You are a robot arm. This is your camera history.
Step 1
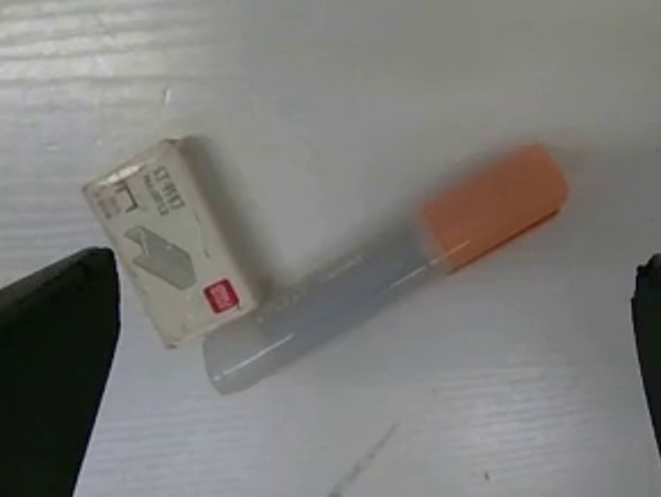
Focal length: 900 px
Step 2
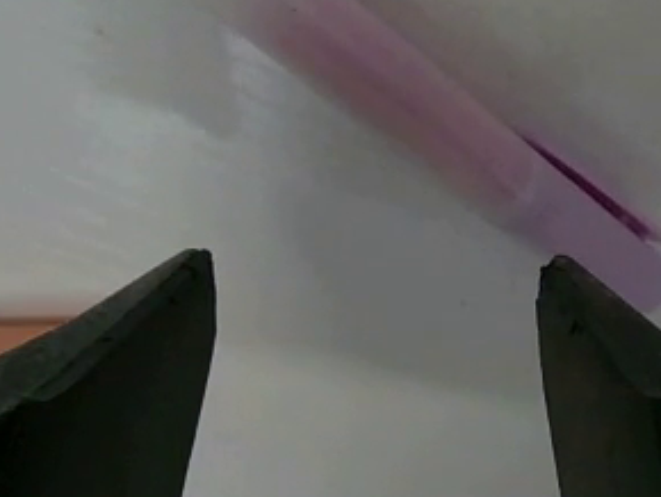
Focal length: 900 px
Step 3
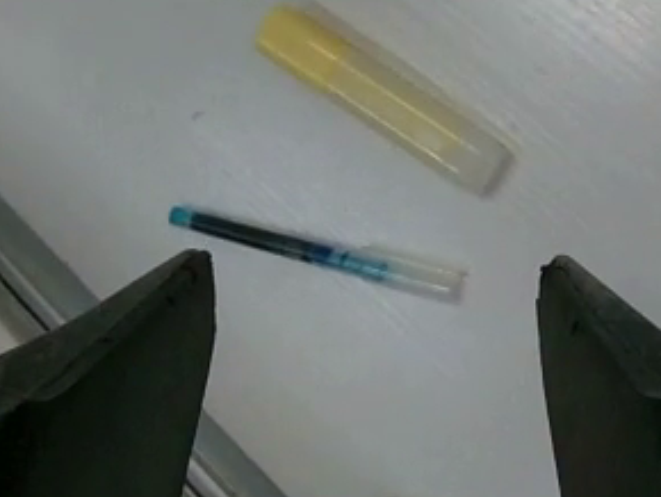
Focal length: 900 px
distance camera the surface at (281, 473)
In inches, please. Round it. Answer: 16 inches
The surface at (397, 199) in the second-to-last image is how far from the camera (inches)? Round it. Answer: 7 inches
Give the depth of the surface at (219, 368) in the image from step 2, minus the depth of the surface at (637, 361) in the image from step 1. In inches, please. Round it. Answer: -3 inches
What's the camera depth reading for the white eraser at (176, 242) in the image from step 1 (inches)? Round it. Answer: 10 inches
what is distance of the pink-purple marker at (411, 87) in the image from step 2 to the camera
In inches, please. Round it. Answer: 6 inches
